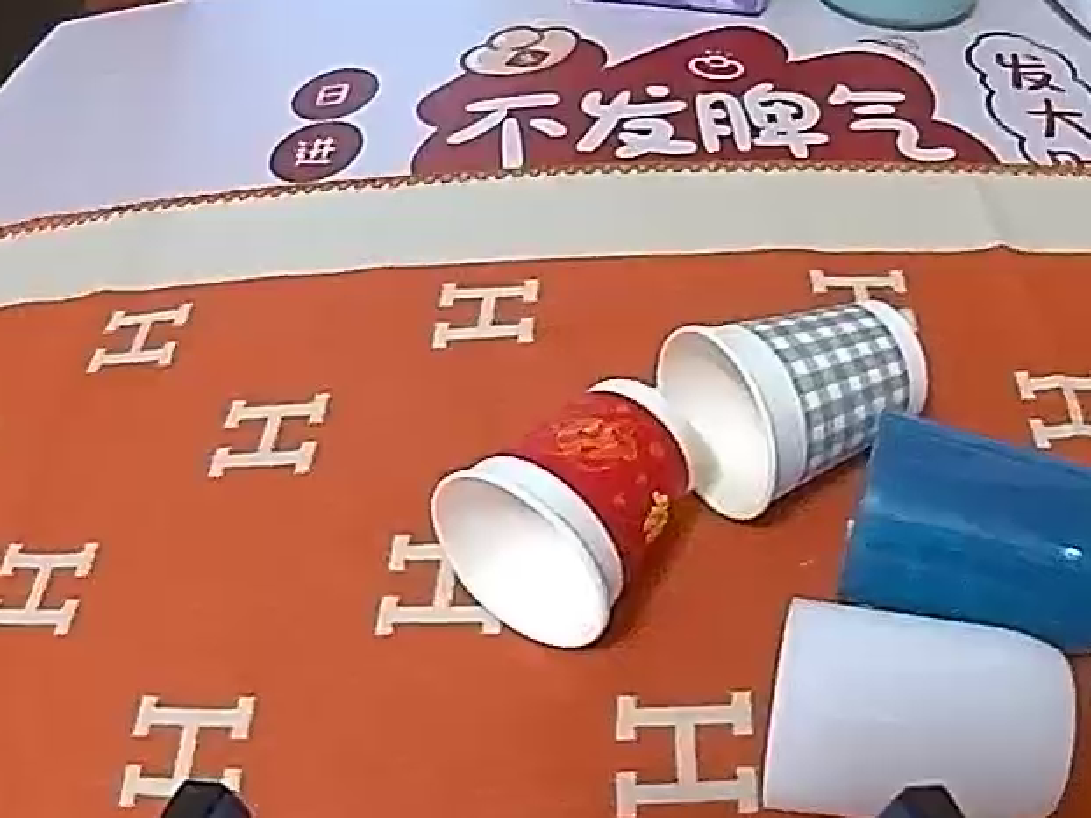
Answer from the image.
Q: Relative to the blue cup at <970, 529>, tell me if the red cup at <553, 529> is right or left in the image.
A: left
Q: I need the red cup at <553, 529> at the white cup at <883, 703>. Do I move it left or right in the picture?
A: right
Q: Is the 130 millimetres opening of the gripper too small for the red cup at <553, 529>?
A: no
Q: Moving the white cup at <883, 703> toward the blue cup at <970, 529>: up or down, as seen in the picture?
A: up
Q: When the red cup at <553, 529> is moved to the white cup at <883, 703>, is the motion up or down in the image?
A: down
